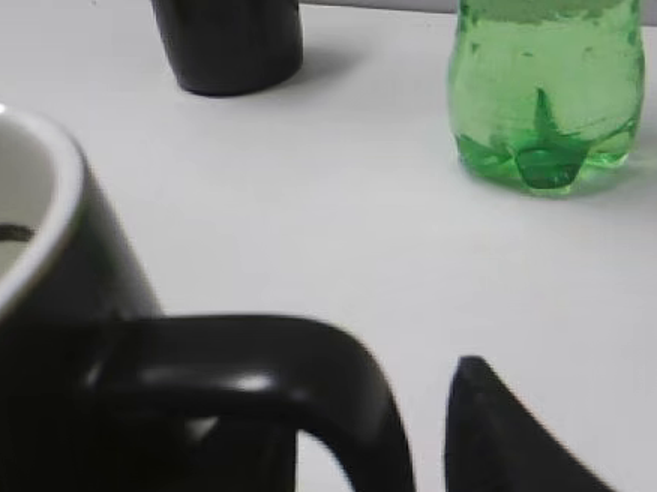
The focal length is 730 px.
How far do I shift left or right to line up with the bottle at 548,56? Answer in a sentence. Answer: Lining my fingers up with the bottle at 548,56 takes a sideways move of 5.0 cm right.
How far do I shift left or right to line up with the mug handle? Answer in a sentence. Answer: The sideways correction needed to align the end effector with the mug handle is 1.1 cm left.
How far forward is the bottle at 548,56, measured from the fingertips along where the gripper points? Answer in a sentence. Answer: The remaining forward travel before the fingers are even with the bottle at 548,56 is 10.6 cm.
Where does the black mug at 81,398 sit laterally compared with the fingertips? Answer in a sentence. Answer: The left-right offset of the black mug at 81,398 with respect to the end effector is 3.3 cm left.
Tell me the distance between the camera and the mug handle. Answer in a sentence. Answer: In this image, the depth of the mug handle is roughly 8.3 cm.
